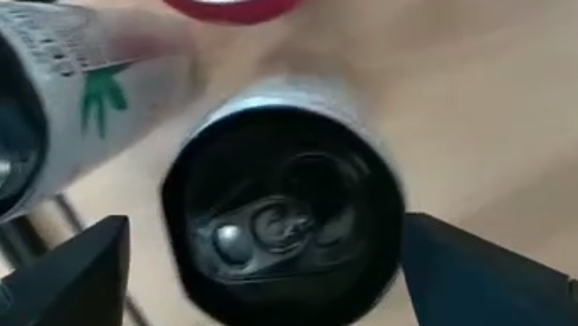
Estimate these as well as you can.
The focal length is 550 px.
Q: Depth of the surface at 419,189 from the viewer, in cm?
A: I'd estimate 27.3 cm.
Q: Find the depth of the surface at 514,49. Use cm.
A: It's about 25.4 cm away.
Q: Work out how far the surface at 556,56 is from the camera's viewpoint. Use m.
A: 0.254 m.
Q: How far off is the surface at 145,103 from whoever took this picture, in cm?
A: Its depth is about 17.4 cm.
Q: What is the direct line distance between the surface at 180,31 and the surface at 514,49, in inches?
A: Just about 5.9 in.
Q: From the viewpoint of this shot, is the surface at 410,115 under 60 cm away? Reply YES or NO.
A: YES.
